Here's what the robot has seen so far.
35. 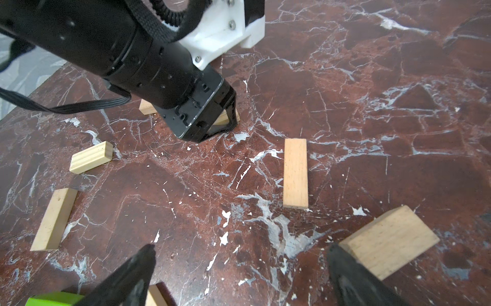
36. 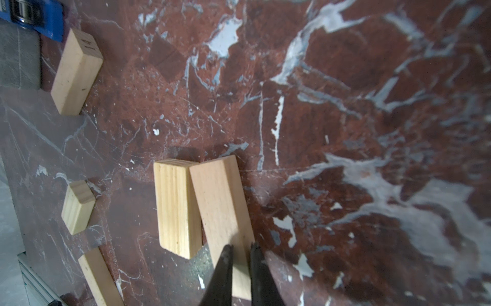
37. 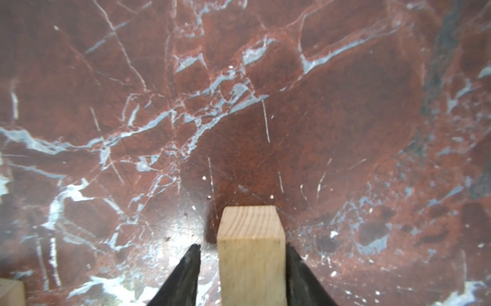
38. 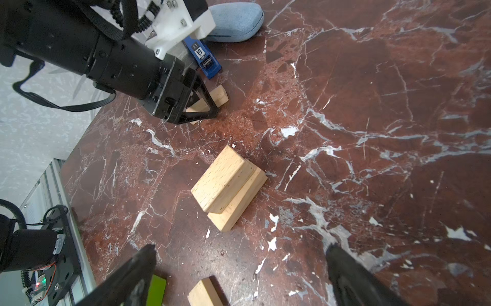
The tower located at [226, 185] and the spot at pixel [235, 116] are 0.131 m apart.
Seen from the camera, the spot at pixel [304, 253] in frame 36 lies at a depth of 0.093 m.
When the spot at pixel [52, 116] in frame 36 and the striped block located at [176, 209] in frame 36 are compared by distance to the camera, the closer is the striped block located at [176, 209] in frame 36.
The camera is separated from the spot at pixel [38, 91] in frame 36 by 0.220 m.
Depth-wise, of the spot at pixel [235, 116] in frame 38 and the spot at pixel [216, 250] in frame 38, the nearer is the spot at pixel [216, 250] in frame 38.
